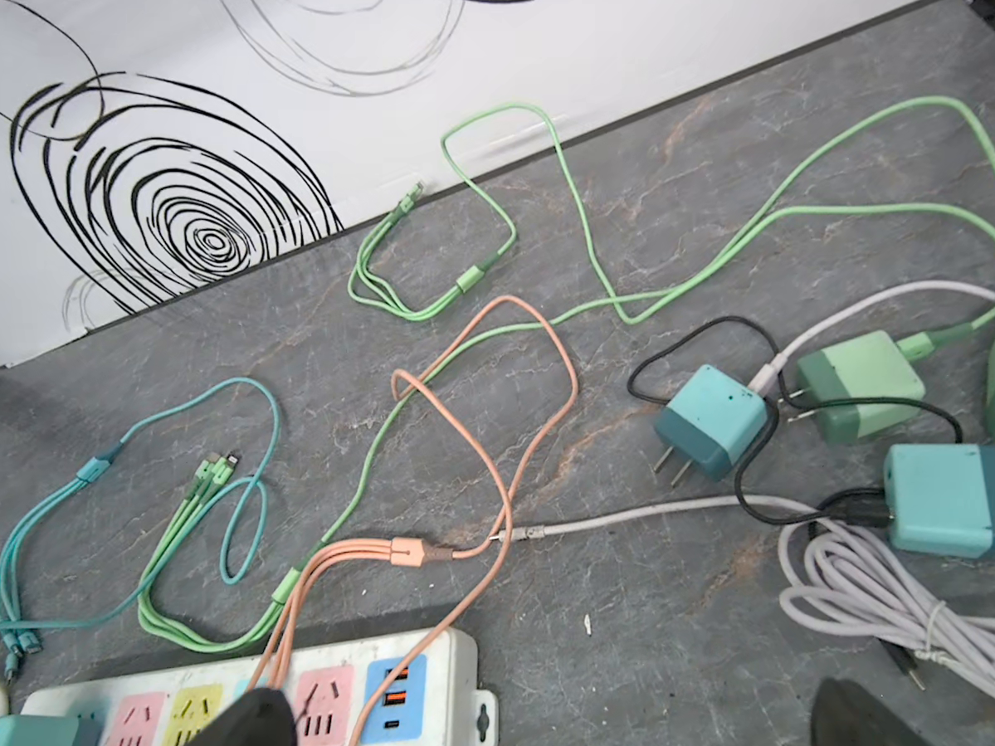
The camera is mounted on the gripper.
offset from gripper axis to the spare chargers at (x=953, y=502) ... right 16.7 cm, then down 5.3 cm
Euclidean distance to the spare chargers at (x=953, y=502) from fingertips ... 21.2 cm
